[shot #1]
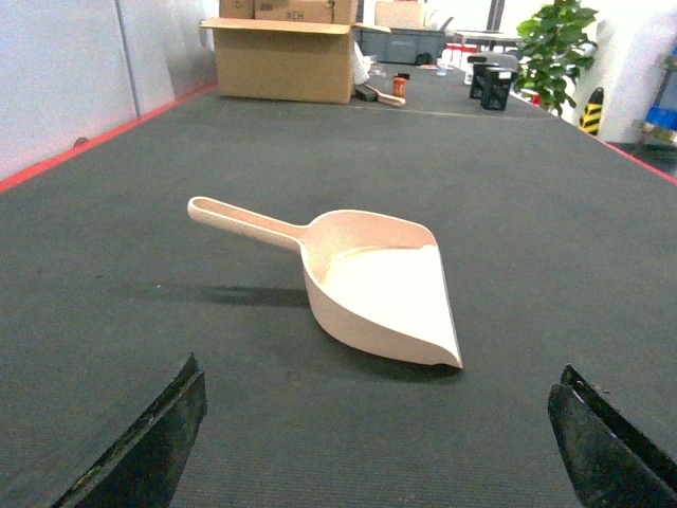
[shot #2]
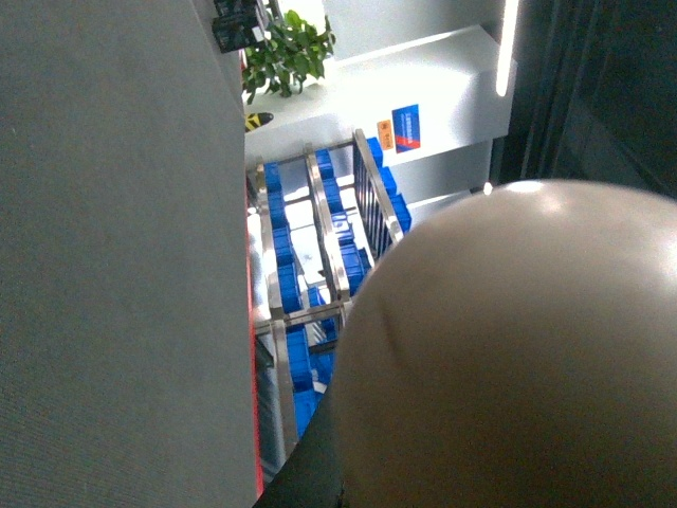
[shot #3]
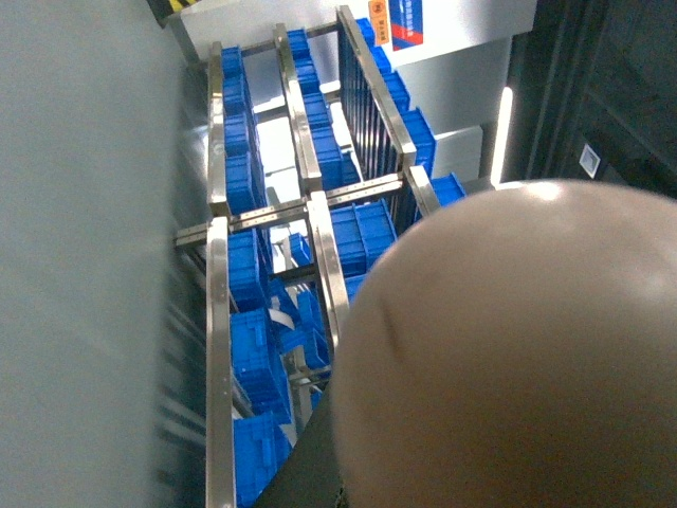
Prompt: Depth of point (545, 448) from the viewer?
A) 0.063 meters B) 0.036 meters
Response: A)

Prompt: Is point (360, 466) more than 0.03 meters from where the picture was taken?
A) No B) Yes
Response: B)

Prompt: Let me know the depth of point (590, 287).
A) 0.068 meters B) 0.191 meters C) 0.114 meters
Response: A)

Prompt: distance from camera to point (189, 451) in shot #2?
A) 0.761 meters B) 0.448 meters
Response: B)

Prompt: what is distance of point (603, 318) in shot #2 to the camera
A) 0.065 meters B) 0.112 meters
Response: A)

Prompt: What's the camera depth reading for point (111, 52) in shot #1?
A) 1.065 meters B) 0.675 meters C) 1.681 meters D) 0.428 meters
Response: A)

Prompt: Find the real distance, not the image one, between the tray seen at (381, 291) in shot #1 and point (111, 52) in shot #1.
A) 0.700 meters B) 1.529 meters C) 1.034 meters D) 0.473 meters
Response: C)

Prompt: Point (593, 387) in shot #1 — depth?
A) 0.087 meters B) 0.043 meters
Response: A)

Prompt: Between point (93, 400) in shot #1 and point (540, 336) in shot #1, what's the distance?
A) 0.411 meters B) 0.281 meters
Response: A)

